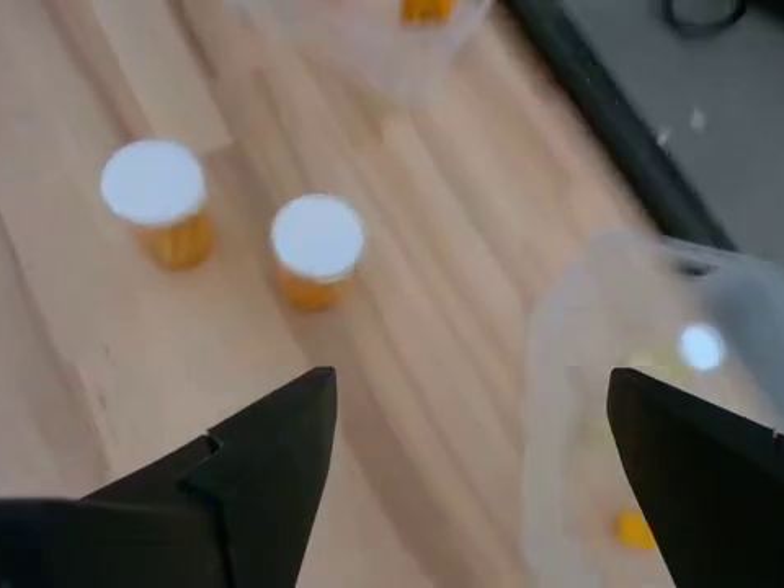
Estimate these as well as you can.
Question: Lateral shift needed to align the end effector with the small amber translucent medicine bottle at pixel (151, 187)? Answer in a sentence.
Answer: The lateral shift required before the jaws line up with the small amber translucent medicine bottle at pixel (151, 187) is 14.0 cm left.

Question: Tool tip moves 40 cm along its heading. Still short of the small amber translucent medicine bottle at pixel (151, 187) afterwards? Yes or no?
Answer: no

